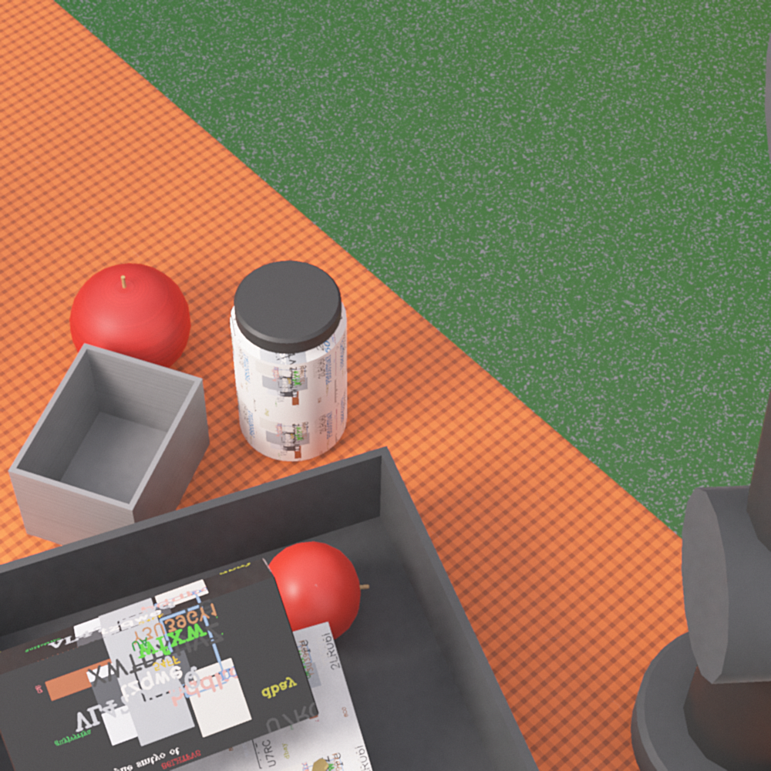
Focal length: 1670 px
Tell me the distance between the camera and the jar at pixel (x=290, y=360).
A) 287.7 centimetres
B) 105.4 centimetres
C) 475.4 centimetres
D) 174.1 centimetres
Answer: B
Tell me the distance between the camera and the bin at pixel (x=110, y=447).
A) 114.8 centimetres
B) 432.4 centimetres
C) 222.8 centimetres
D) 839.1 centimetres
Answer: A
Tell me the distance between the camera and pixel (x=329, y=422).
A) 65.8 centimetres
B) 112.2 centimetres
C) 191.4 centimetres
D) 326.5 centimetres
Answer: B
Tell me the distance between the camera and pixel (x=264, y=662).
A) 92.7 centimetres
B) 202.0 centimetres
Answer: A
Tell me the distance between the camera and pixel (x=142, y=592).
A) 174.9 centimetres
B) 108.0 centimetres
Answer: B
